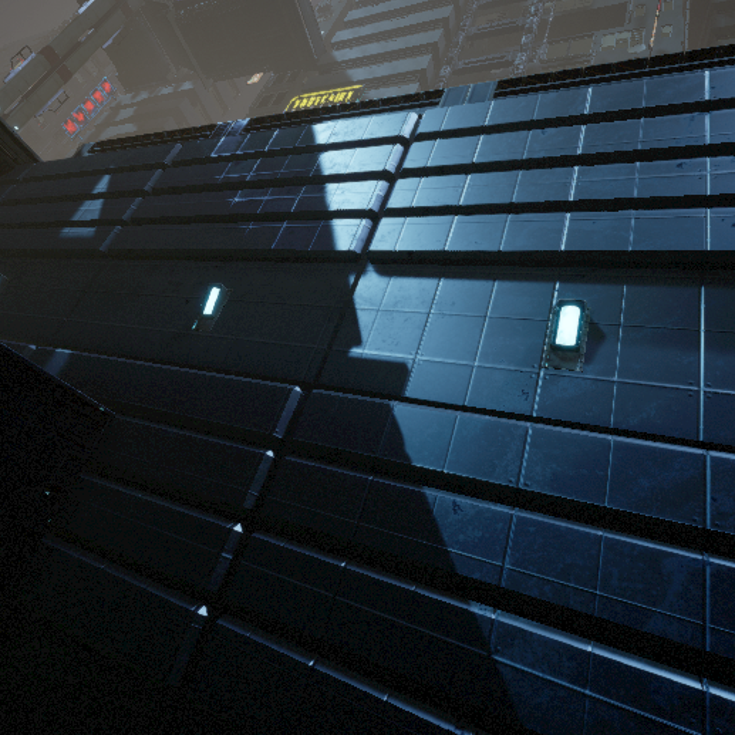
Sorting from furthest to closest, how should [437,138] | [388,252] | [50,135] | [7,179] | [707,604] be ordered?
[50,135]
[7,179]
[437,138]
[388,252]
[707,604]

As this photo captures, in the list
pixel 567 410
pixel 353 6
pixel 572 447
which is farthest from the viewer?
pixel 353 6

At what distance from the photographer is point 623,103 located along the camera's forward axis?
714cm

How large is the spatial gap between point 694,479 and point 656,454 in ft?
1.14

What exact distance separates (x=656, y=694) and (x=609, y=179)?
588 centimetres

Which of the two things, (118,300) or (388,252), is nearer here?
(388,252)

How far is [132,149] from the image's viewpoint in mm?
11684

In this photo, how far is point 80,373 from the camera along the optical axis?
7466 mm

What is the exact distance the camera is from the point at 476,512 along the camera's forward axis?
4.50 meters

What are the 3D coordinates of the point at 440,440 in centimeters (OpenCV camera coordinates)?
(79, 81, 503)

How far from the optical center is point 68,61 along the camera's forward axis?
112 ft

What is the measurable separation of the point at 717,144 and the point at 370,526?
6.52m

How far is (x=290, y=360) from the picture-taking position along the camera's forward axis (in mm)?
6563

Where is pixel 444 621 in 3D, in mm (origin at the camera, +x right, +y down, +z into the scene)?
(688, 2309, 4061)

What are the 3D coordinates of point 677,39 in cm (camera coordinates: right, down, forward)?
(1785, -1893, 2808)

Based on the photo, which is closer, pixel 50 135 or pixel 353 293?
pixel 353 293

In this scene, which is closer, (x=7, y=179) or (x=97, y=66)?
(x=7, y=179)

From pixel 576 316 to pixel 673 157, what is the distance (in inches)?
114

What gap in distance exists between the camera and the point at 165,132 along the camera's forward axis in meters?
12.7

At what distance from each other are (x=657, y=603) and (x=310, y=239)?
647cm

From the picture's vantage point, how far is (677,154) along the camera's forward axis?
251 inches

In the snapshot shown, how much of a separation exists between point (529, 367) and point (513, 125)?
4.53 meters

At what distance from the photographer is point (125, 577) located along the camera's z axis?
17.0 feet
